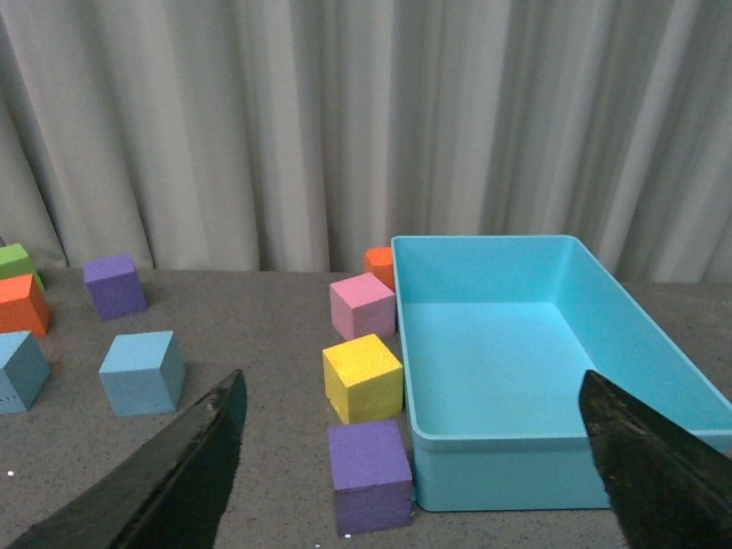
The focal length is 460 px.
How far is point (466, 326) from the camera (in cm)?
58.9
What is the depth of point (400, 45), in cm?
57.8
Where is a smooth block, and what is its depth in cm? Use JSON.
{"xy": [143, 368], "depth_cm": 43.1}
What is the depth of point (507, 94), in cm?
60.3
